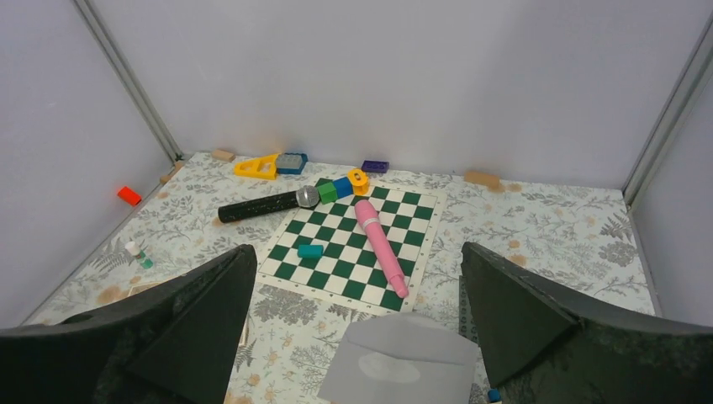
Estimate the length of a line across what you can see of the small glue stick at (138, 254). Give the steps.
Physical span ≈ 6.9 cm
Opposite edges: (128, 242), (150, 267)
Span in the image = √((150 - 128)² + (267 - 242)²) = 33 px
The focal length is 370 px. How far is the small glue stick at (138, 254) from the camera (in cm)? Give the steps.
Distance from the camera = focal length × physical span / span in the image = 370 × 6.9 / 33 = 77.4 cm
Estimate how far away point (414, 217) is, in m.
0.781
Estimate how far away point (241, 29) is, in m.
0.759
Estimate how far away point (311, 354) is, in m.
0.596
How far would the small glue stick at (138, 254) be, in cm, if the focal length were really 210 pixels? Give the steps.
Distance from the camera = focal length × physical span / span in the image = 210 × 6.9 / 33 = 43.9 cm
